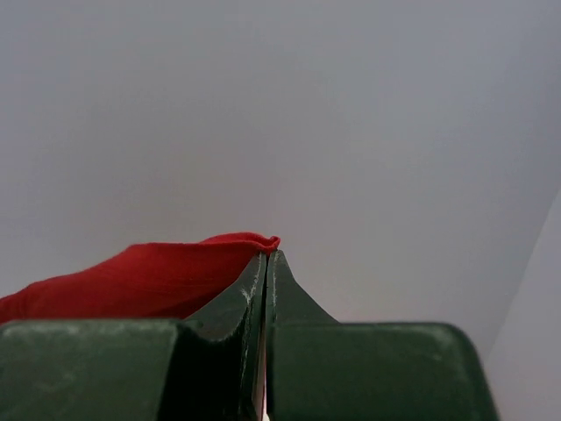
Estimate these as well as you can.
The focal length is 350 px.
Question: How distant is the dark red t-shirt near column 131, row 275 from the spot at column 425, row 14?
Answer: 48.8 centimeters

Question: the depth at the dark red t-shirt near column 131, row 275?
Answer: 15.4 centimeters

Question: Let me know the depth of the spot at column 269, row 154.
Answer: 55.6 centimeters

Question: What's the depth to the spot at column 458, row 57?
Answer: 46.9 centimeters

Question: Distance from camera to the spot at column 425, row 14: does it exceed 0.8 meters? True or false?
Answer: false

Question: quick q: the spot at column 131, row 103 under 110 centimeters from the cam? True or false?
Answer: true

